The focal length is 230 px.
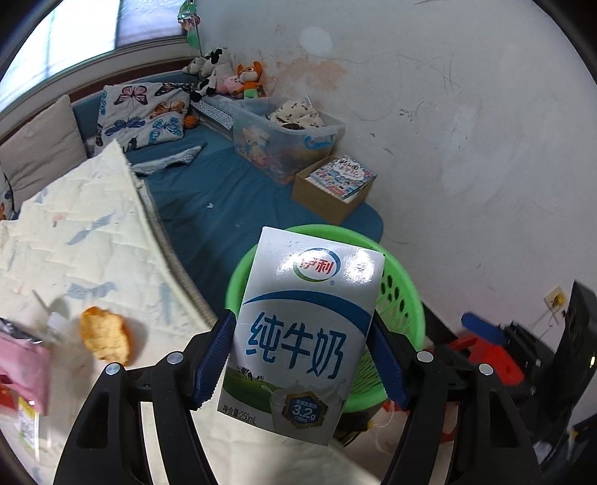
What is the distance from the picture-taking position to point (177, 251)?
0.604m

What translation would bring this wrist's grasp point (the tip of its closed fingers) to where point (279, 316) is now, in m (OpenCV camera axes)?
(-0.008, -0.007, -0.031)

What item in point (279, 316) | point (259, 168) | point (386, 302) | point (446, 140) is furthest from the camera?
point (259, 168)

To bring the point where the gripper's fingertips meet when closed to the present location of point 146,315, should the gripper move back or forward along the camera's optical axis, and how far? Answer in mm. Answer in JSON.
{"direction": "forward", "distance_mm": 56}

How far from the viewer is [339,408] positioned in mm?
87

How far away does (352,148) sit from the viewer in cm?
85.6

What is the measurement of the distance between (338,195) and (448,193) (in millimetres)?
395

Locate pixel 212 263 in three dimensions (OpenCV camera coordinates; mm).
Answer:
(-233, 26, 601)

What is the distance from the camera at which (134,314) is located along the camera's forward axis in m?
0.183

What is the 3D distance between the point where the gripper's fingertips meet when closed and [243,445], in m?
0.132

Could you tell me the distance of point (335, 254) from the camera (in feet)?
0.349

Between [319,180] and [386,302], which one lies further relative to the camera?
[319,180]

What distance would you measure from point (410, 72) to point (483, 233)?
23.94 inches

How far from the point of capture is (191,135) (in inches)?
41.89

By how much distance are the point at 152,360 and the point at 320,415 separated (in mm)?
163

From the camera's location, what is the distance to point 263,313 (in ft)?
0.332

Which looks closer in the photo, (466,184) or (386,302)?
(386,302)

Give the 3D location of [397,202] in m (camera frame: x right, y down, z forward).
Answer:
(0.390, -0.200, 0.821)

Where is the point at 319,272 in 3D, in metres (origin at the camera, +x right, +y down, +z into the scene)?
(0.010, 0.009, 0.104)

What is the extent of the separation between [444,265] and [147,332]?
94.1 centimetres

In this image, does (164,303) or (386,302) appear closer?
(164,303)

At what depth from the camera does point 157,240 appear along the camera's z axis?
0.250 meters

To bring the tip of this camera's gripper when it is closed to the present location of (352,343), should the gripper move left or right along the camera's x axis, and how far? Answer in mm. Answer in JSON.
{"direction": "right", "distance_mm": 24}

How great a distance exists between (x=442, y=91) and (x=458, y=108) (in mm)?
75

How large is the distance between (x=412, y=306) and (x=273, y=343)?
27.8 cm

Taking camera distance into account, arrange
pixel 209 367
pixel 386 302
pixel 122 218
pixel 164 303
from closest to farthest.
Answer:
1. pixel 209 367
2. pixel 164 303
3. pixel 122 218
4. pixel 386 302

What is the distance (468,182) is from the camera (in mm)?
581
